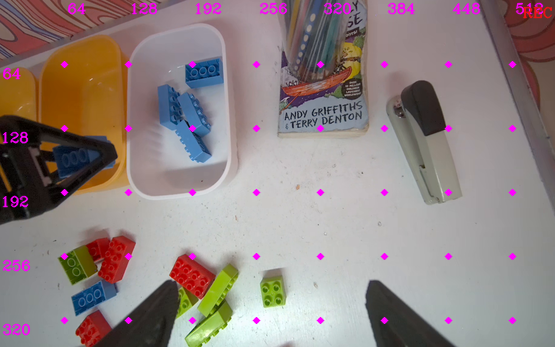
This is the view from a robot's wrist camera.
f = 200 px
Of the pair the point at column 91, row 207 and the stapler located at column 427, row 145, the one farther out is the point at column 91, row 207.
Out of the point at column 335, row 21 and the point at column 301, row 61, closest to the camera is the point at column 335, row 21.
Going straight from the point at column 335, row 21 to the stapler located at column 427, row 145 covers 18 centimetres.
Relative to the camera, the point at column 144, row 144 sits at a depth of 32 centimetres.
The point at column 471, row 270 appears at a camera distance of 28 centimetres.
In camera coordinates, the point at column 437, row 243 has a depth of 29 centimetres.
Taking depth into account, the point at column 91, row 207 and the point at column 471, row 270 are 62 centimetres apart.
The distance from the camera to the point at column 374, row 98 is 32 centimetres.
